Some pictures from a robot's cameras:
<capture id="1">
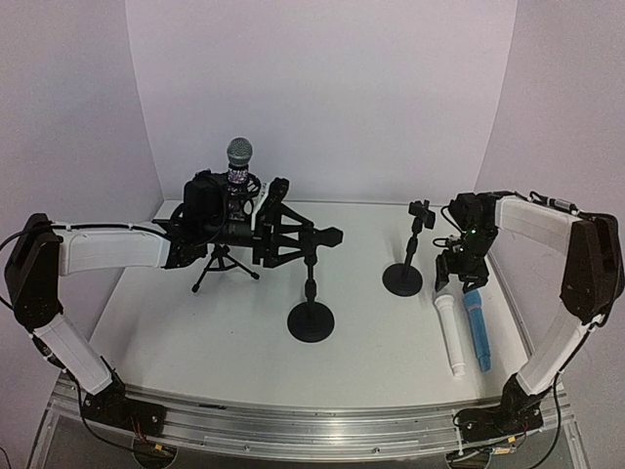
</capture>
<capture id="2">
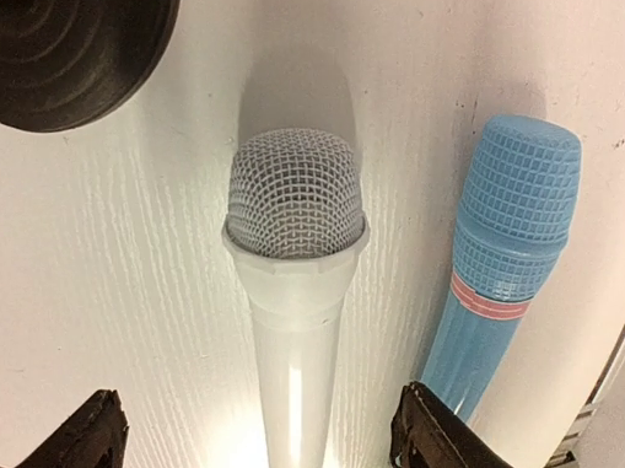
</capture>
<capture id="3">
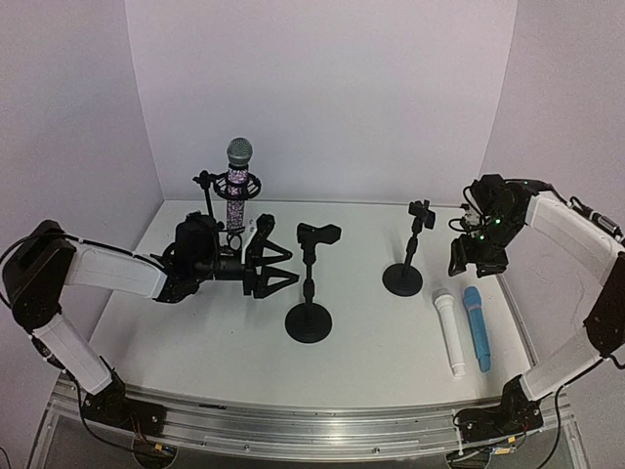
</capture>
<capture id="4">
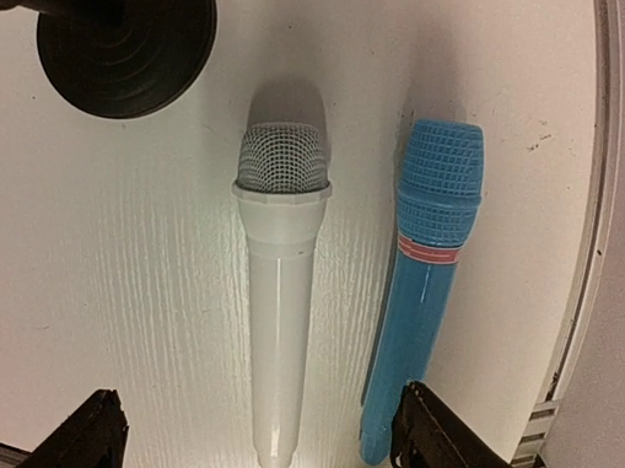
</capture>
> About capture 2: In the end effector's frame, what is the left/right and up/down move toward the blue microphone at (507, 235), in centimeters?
Right by 8.4 cm, then up by 2.1 cm.
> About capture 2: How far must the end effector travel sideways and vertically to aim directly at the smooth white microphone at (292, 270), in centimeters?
Right by 1.1 cm, then up by 1.4 cm.
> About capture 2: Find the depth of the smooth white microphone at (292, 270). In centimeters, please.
12.4 cm.
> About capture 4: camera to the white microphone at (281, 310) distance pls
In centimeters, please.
21.7 cm.
